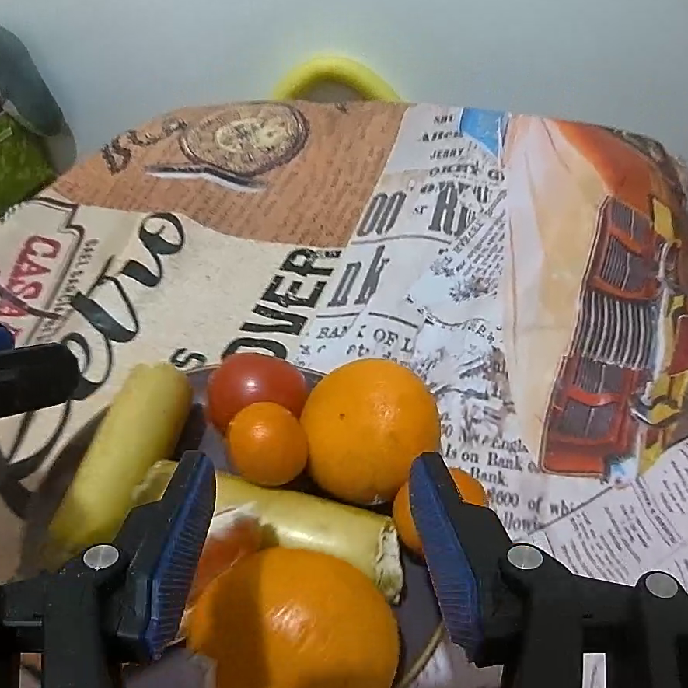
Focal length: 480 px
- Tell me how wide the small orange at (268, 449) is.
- 3.1 centimeters
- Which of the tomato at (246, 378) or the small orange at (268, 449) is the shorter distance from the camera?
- The small orange
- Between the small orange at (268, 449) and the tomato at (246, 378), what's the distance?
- 4.2 centimeters
